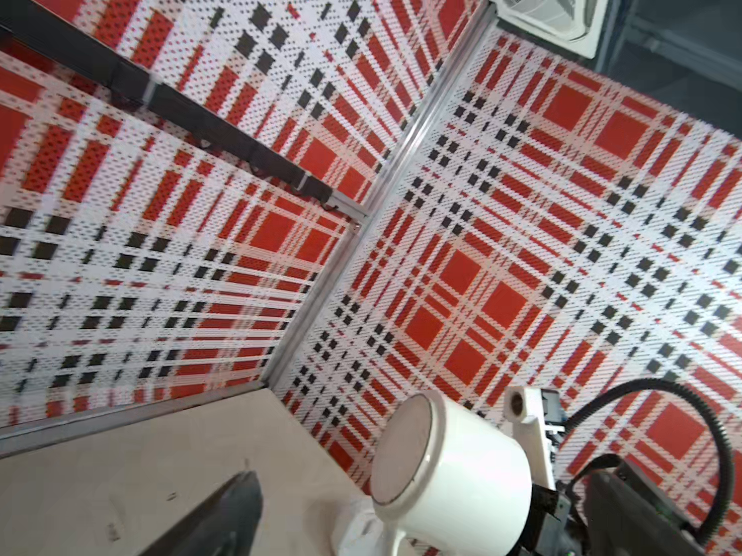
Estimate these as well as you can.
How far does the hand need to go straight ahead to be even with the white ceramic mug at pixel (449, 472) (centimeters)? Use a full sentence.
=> Looking down the gripper's axis, the fingertips are behind the white ceramic mug at pixel (449, 472) by 6.9 centimeters.
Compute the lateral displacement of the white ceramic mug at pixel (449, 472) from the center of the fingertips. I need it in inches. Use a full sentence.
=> The TCP must translate sideways to align with the white ceramic mug at pixel (449, 472), by 0.7 inches to the right.
